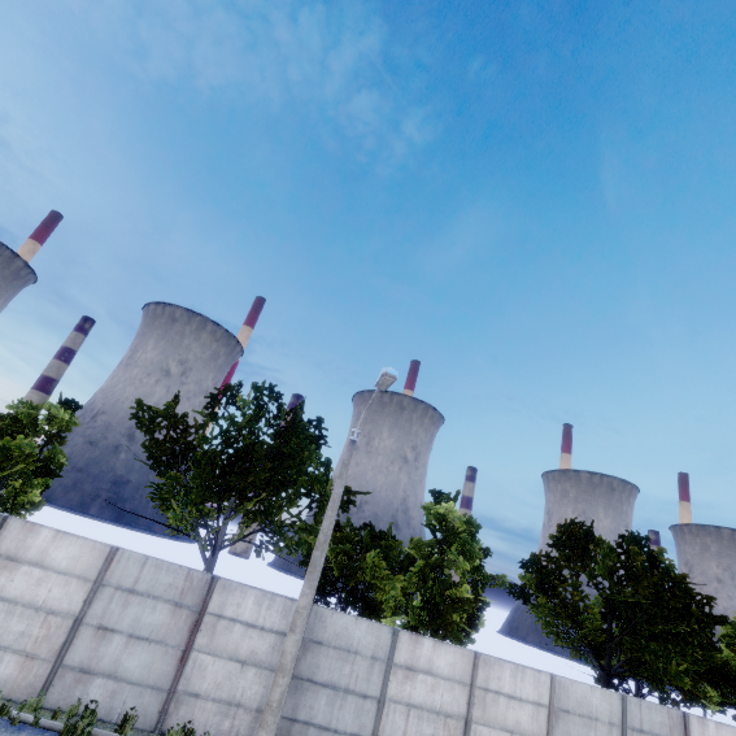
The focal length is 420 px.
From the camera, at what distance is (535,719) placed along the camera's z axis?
1332 cm

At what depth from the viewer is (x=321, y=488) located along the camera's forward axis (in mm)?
15407

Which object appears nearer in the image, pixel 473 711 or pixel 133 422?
pixel 473 711

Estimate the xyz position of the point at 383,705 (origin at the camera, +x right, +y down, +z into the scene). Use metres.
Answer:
(0.44, 9.96, 12.11)

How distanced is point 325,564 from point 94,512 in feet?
221

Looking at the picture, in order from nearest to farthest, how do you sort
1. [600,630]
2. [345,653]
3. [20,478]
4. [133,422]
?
[345,653] → [20,478] → [600,630] → [133,422]

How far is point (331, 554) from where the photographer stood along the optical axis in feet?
57.1

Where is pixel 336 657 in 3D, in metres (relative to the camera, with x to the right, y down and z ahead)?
(-0.94, 8.63, 12.21)

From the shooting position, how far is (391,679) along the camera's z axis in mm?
12456

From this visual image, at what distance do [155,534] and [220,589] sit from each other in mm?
72814

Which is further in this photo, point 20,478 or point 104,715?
point 20,478

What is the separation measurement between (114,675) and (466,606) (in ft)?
33.5

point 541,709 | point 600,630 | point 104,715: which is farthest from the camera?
point 600,630

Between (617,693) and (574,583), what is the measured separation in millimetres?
5096

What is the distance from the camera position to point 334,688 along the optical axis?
39.1 ft

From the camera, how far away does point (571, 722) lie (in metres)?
13.6

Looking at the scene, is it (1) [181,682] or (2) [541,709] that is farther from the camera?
(2) [541,709]

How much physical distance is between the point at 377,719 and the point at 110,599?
825 cm

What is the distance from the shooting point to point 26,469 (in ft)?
49.8

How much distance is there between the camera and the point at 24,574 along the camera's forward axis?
10657 mm

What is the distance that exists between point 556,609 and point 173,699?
56.6ft

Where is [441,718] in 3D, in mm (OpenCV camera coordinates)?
(2219, 10656, 12515)

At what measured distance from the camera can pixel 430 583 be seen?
49.4 ft
